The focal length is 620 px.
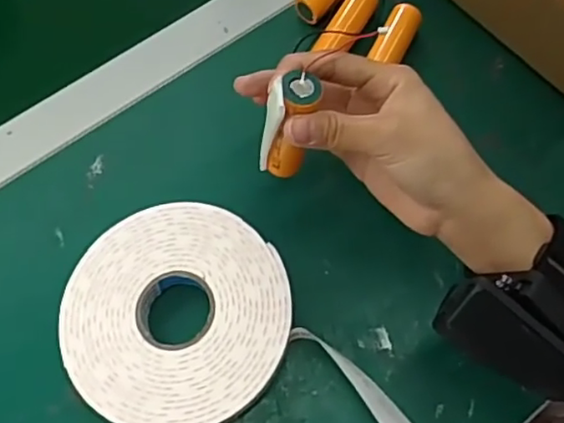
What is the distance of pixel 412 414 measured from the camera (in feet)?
1.118

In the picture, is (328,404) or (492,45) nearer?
(328,404)

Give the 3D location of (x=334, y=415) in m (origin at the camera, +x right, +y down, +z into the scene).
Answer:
(0.028, 0.107, 0.340)

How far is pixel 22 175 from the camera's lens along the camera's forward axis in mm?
402

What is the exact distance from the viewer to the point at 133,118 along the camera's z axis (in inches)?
16.26

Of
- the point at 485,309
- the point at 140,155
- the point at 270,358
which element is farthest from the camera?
the point at 140,155

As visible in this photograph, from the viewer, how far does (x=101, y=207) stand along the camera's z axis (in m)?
0.394

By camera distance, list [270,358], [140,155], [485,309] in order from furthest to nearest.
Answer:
1. [140,155]
2. [270,358]
3. [485,309]

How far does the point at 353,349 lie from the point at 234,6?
0.256 m

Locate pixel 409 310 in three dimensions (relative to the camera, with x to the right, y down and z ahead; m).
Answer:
(0.073, 0.055, 0.357)

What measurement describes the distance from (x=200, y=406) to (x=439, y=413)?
126 millimetres

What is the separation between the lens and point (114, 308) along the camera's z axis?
349 mm

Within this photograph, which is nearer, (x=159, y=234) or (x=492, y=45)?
(x=159, y=234)

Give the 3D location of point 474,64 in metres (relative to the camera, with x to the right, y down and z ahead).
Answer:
(0.135, -0.103, 0.427)

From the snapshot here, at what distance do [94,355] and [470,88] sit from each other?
0.981ft

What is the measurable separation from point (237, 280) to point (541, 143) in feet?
0.751

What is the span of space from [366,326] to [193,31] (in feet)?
0.775

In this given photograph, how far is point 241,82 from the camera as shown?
33.3cm

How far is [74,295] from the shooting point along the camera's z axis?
352 mm

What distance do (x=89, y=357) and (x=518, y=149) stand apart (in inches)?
11.97

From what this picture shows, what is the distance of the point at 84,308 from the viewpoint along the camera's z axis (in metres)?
0.350

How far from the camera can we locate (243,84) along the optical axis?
1.092ft

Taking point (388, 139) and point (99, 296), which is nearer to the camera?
point (388, 139)
